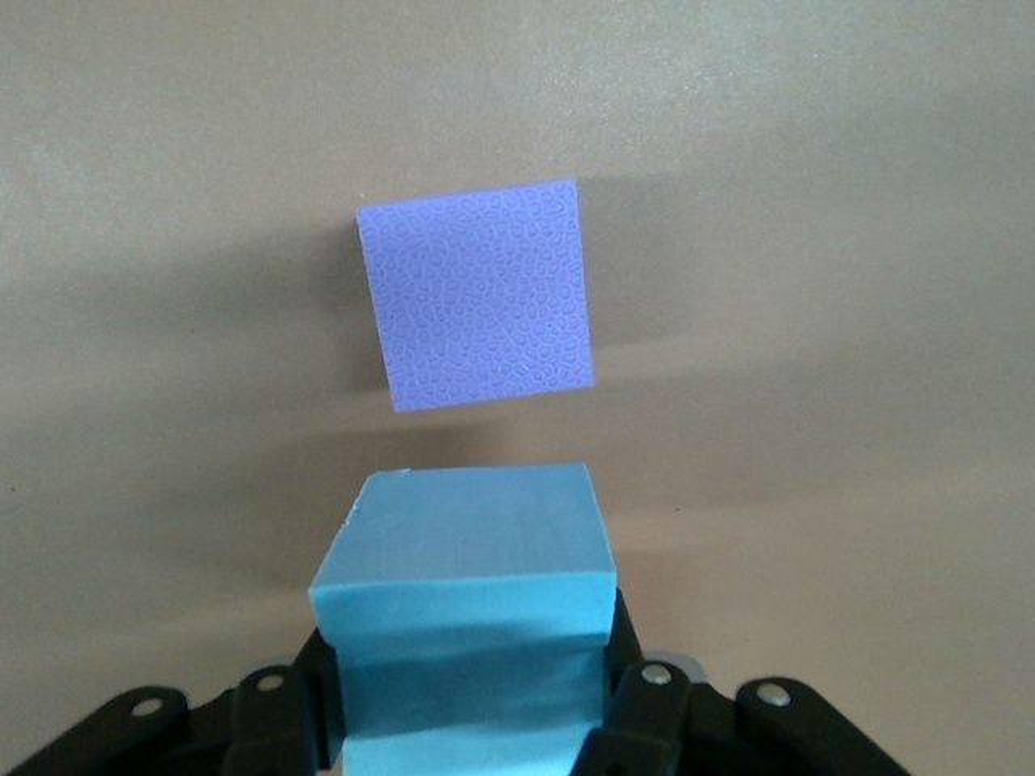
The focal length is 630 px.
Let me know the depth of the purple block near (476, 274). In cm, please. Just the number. 17.4
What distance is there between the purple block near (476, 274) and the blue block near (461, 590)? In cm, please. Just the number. 8.9
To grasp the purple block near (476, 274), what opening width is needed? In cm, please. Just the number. 5.9
